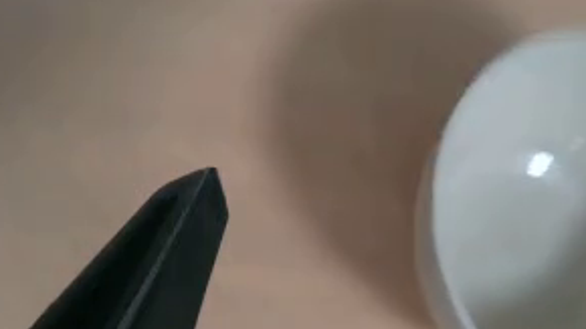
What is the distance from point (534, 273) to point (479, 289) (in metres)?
0.029

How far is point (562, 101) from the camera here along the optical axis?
249 millimetres

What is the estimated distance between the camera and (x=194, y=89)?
26.1 cm

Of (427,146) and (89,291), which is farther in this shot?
(427,146)

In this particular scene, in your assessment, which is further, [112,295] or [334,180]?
[334,180]

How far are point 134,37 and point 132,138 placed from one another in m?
0.040

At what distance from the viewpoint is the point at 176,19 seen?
269 millimetres

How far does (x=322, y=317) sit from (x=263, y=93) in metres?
0.090

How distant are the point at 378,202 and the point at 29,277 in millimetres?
124

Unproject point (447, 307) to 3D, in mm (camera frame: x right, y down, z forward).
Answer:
(47, 44, 195)

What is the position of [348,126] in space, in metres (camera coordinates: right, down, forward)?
(0.023, -0.015, 0.271)

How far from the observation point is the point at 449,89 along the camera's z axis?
0.290 metres

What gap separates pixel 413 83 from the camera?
0.285 metres

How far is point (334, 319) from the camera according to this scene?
24.2cm

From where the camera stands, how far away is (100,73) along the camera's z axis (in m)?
0.255

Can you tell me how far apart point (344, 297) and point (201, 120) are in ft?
0.278

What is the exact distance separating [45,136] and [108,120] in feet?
0.067

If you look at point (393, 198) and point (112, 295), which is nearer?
point (112, 295)

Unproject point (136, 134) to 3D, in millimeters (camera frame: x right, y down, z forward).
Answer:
(-54, -10, 250)

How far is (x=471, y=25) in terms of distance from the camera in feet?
1.001

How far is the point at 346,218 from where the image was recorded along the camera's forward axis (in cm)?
25.7
